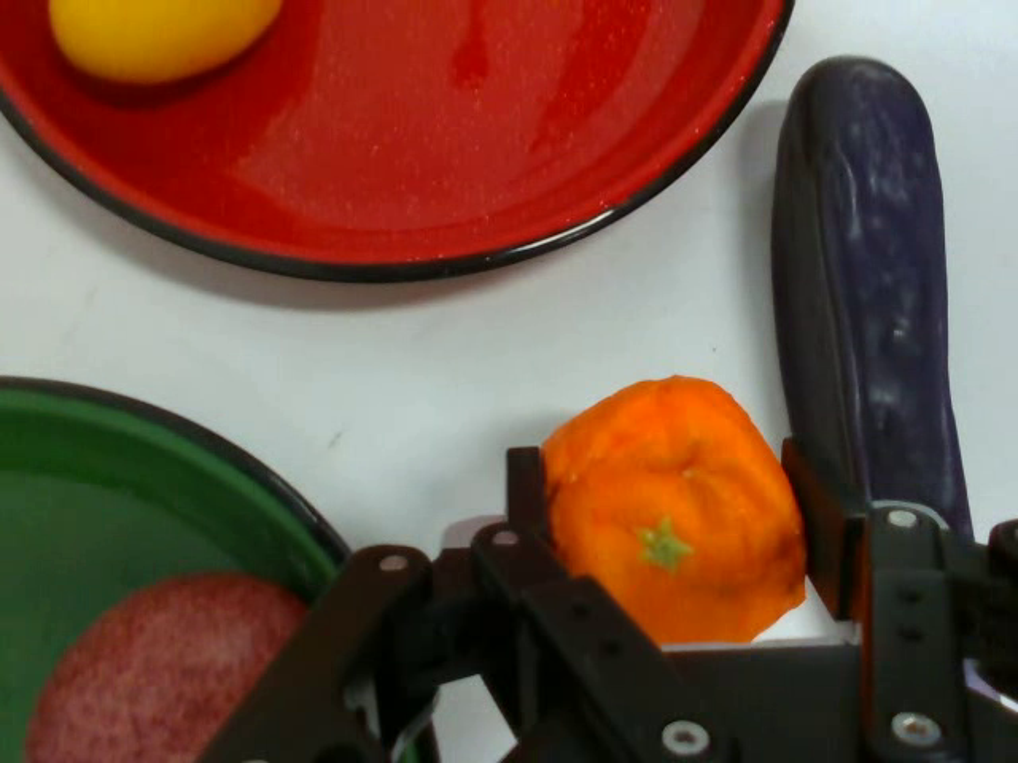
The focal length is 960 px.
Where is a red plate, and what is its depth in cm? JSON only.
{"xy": [444, 143], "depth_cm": 27.8}
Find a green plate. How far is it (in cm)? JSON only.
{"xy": [112, 479], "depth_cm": 22.9}
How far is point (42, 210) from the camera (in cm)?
27.1
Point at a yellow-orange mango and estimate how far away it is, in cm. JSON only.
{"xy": [158, 30], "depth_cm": 25.0}
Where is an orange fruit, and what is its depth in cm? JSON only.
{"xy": [675, 507], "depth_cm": 17.4}
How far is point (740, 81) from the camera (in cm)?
25.7
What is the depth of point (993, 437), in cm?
26.7
